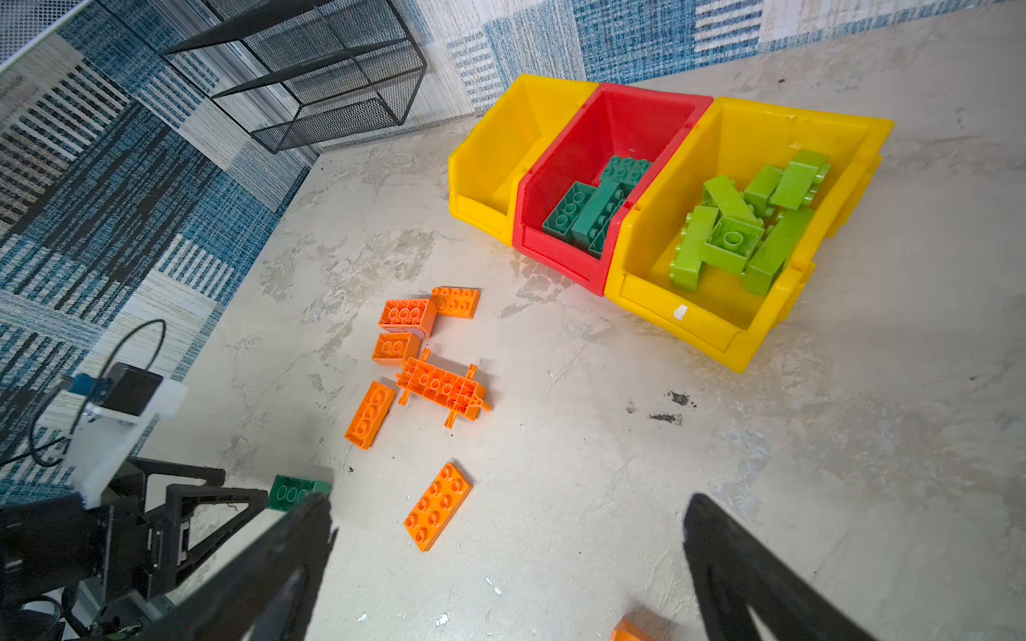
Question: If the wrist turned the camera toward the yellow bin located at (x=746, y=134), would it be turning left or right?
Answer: Right.

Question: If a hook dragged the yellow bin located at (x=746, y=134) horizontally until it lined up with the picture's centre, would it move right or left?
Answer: Left.

